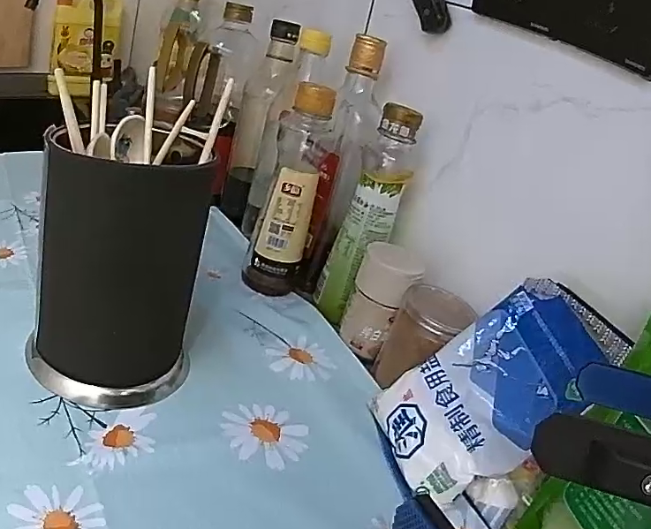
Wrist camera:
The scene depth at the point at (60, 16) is 0.98 meters.
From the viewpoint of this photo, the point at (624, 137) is 0.34 meters away.
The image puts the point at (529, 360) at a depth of 0.36 meters.
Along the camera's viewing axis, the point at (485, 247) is 0.45 meters out.
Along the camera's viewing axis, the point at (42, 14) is 0.98 meters out.
